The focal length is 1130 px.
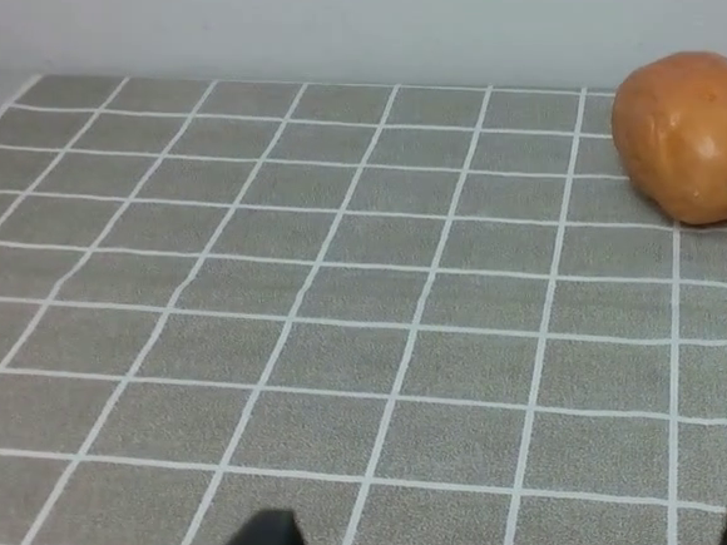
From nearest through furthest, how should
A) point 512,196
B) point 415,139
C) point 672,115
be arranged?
point 672,115 → point 512,196 → point 415,139

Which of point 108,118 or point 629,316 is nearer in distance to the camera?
point 629,316

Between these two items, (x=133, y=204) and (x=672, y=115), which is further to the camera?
(x=133, y=204)

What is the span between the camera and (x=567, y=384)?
1.235 ft

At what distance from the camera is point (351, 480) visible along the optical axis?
34.8 cm

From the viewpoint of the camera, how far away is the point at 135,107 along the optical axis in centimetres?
58.2

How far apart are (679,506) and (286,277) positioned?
0.185 metres

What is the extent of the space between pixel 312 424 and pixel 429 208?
139mm

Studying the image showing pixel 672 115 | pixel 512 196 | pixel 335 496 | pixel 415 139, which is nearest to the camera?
pixel 335 496

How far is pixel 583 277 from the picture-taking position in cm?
42.7

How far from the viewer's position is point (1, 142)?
560mm

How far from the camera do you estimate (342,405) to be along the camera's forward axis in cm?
37.8

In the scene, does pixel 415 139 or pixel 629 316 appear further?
pixel 415 139

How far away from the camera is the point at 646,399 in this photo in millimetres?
366

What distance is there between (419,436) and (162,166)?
224mm

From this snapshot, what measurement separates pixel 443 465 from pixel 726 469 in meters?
0.087

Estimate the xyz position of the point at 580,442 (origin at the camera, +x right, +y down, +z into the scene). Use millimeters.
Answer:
(69, 54, 351)

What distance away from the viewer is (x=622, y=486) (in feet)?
1.096

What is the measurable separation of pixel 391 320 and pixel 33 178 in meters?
0.201

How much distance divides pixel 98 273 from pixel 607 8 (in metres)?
0.277

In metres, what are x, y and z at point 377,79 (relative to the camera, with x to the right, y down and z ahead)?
(0.008, -0.102, 0.603)

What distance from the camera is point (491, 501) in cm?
33.5

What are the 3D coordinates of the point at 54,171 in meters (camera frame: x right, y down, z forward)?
(-0.138, -0.046, 0.533)
